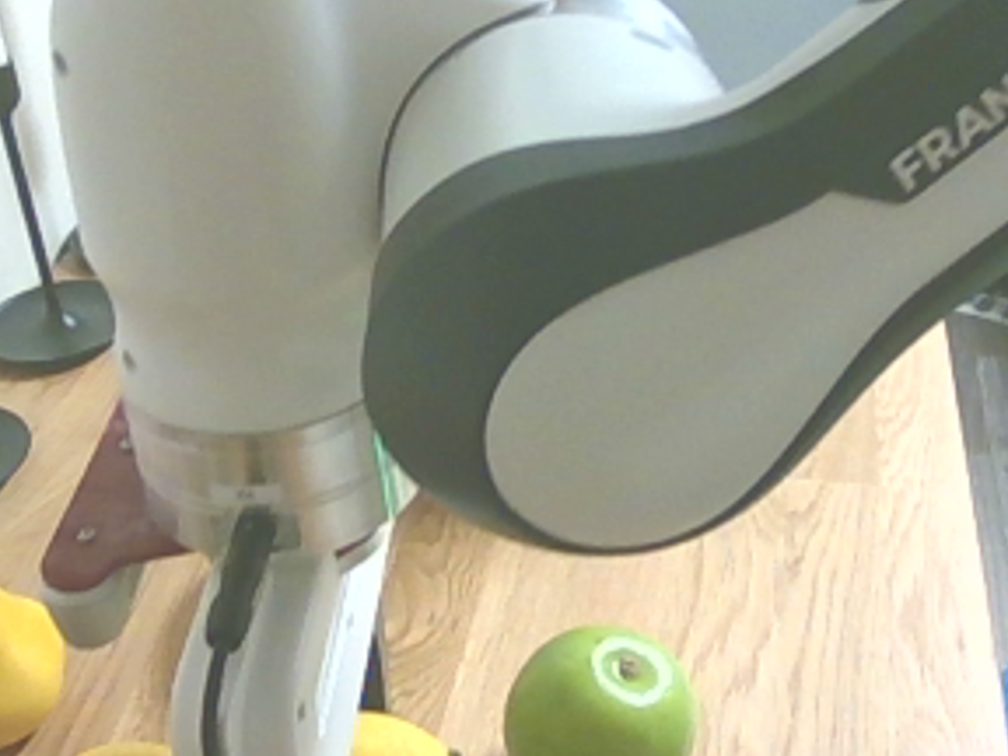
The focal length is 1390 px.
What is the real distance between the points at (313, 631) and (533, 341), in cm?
15.5
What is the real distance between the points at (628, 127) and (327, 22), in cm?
8.5
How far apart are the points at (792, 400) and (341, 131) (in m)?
0.130
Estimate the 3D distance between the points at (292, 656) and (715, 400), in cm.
15.5
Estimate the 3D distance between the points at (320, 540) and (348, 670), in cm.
5.9
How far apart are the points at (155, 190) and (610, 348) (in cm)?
12.9
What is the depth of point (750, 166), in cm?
26.5
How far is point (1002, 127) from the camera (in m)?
0.266
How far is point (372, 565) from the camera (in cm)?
47.4
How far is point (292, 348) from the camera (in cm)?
36.4
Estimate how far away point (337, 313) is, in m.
0.367
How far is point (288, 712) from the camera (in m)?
0.359
